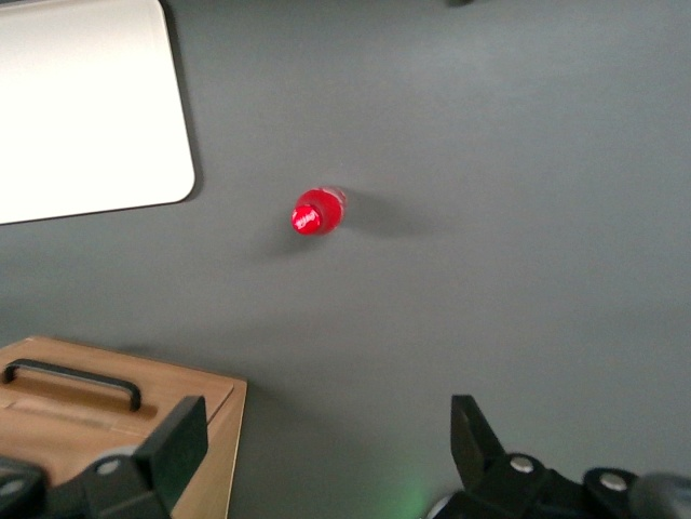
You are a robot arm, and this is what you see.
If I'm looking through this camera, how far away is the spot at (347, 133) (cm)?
~53.6 centimetres.

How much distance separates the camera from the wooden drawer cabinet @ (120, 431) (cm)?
~45.1 centimetres.

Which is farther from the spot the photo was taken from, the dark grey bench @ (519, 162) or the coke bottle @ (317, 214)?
The dark grey bench.

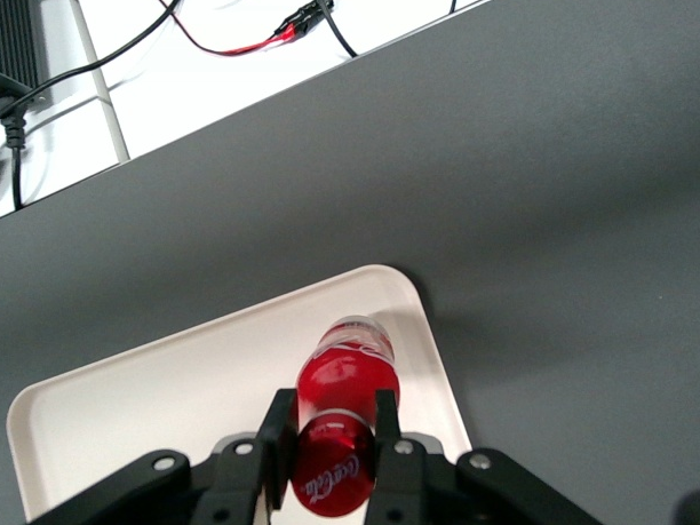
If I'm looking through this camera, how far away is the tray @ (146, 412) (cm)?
~37.4 centimetres.

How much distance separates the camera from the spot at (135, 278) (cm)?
~38.5 centimetres.

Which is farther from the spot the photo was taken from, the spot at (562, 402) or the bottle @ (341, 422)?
The spot at (562, 402).

